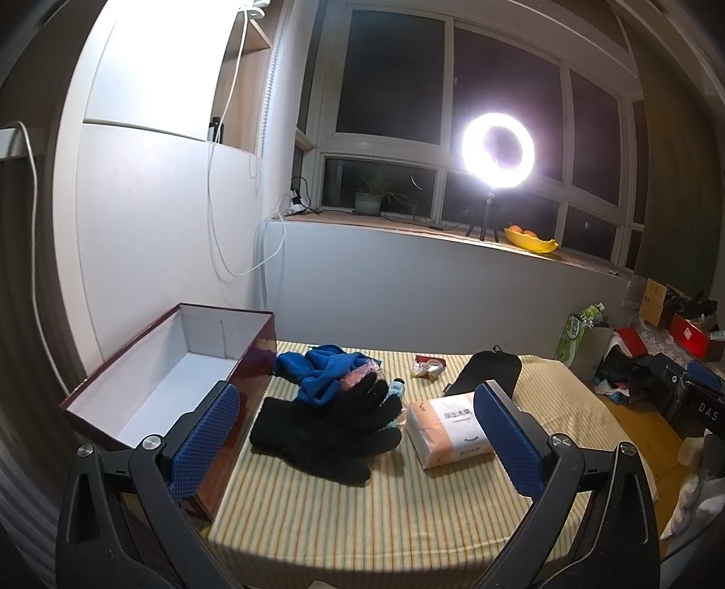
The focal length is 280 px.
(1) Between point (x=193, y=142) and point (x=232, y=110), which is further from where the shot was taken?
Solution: point (x=232, y=110)
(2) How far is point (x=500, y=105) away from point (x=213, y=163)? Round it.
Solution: about 161 cm
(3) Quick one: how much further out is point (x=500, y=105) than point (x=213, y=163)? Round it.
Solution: about 72 cm
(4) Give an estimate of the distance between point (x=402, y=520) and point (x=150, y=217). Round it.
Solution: about 51 cm
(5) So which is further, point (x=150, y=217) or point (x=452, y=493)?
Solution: point (x=150, y=217)
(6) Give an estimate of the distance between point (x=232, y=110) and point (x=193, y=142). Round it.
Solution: about 39 cm
